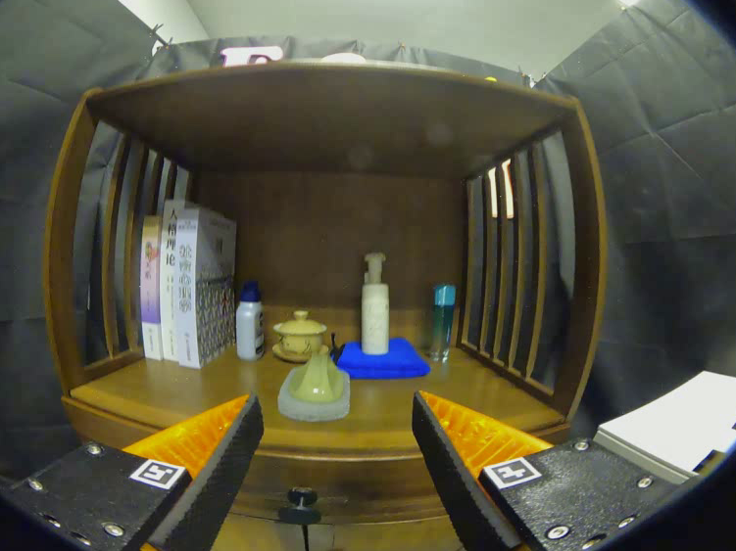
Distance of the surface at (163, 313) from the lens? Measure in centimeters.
38.6 centimeters
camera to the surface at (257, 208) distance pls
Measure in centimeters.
55.8 centimeters
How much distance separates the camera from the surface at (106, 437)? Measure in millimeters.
205 millimeters
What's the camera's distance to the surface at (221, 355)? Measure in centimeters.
45.5 centimeters
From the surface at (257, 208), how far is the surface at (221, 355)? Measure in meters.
0.309 meters
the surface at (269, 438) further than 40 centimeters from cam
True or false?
False
